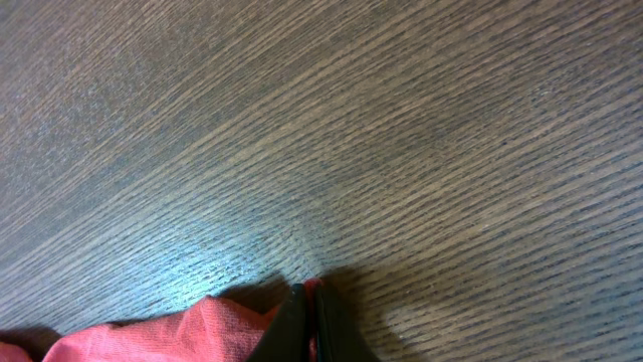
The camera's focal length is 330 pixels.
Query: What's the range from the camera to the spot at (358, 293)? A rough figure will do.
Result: about 10 centimetres
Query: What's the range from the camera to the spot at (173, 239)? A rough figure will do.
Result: about 12 centimetres
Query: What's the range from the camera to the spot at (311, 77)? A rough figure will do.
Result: about 11 centimetres
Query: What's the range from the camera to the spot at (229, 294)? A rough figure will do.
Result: about 11 centimetres
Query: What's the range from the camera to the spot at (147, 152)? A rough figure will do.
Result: about 13 centimetres
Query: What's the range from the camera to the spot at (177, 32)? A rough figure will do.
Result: about 13 centimetres
